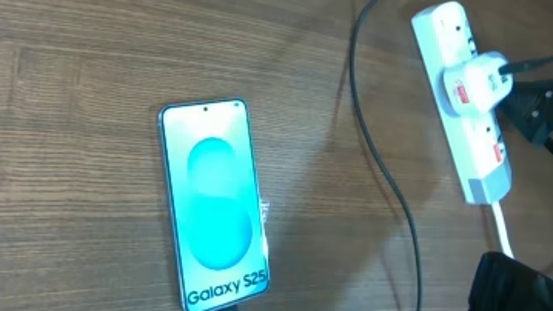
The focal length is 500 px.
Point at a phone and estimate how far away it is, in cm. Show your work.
Pixel: (210, 167)
Edge pixels: (203, 102), (228, 306)
Span in pixels = sqrt((228 - 203)^2 + (306 - 102)^2) = 206 px
Real span ≈ 14.7 cm
Distance = focal length * real span / span in pixels = 500 * 14.7 / 206 = 35.7 cm
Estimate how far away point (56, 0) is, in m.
0.324
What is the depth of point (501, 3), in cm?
58.3
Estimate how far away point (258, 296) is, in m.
0.378
